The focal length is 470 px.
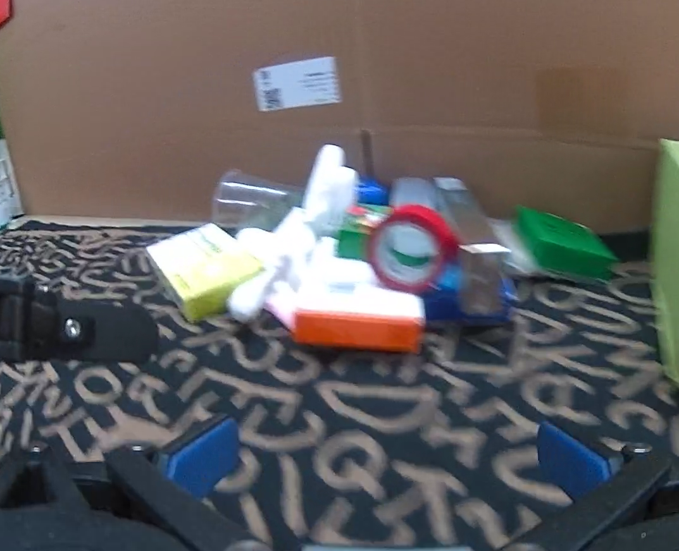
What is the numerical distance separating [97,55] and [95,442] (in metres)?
0.463

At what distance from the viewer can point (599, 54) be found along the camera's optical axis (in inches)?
10.88

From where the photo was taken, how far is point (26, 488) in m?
0.069

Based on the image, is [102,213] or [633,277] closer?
[633,277]

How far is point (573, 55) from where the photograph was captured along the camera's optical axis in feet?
0.938

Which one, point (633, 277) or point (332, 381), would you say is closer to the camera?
point (332, 381)

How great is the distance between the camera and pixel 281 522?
0.546 ft

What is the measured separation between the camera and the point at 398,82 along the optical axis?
0.352m

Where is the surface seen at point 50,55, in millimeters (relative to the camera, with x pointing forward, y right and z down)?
(504, -400, -303)

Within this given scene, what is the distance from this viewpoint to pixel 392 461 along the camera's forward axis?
0.617ft

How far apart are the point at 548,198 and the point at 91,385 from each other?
0.356 m

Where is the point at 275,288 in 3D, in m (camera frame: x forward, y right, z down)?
(0.307, -0.042, 0.008)

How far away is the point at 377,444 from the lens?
0.652 ft

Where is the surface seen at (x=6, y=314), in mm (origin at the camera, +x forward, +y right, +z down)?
(107, -94, 9)

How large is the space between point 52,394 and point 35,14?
22.20 inches

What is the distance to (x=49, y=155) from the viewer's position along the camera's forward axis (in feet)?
1.930

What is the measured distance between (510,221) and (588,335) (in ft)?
0.449

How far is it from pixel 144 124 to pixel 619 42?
471mm

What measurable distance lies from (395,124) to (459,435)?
0.262 meters

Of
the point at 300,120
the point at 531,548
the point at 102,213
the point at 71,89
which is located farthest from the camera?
the point at 102,213

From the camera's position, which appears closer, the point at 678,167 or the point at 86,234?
the point at 678,167

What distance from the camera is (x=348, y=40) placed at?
13.80 inches

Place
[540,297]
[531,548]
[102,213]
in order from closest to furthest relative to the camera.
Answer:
[531,548] < [540,297] < [102,213]
